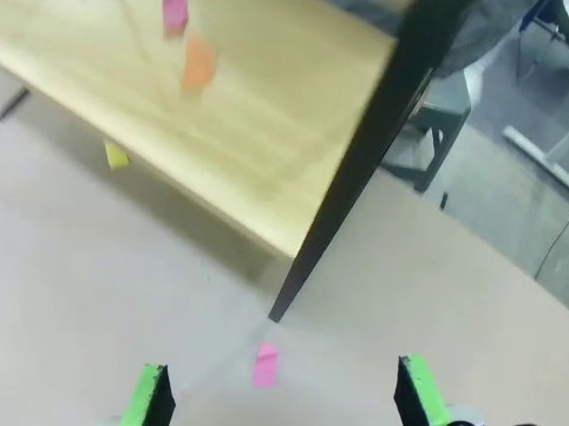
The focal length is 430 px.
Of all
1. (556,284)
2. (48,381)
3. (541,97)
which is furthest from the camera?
(541,97)

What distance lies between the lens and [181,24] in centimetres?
29.7

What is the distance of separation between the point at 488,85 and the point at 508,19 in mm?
1521

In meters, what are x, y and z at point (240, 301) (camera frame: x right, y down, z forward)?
(-0.041, 0.081, 0.386)

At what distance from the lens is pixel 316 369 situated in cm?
36.8

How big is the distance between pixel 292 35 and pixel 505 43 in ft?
7.18

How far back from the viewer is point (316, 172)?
26.1 centimetres

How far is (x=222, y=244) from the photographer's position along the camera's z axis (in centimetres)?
40.6

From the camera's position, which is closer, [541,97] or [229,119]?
[229,119]

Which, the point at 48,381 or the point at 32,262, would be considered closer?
the point at 48,381

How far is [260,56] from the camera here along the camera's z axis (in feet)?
0.96

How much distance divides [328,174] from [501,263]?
29.5 centimetres

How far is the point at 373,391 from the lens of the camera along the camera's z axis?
14.44 inches

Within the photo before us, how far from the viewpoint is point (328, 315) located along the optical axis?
1.282ft

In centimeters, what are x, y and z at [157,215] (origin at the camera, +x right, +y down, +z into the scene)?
(-12.5, 0.1, 40.9)

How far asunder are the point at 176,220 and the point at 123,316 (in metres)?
0.11

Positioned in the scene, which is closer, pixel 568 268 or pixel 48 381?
pixel 48 381

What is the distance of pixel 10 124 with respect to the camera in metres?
0.43

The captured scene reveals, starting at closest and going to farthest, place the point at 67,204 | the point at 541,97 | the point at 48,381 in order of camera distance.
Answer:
1. the point at 48,381
2. the point at 67,204
3. the point at 541,97

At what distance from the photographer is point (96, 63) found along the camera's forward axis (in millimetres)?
273

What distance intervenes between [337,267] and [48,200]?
30.5 cm

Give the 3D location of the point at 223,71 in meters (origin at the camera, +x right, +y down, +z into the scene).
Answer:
(-0.041, -0.099, 0.283)

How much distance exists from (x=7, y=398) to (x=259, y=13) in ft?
1.34
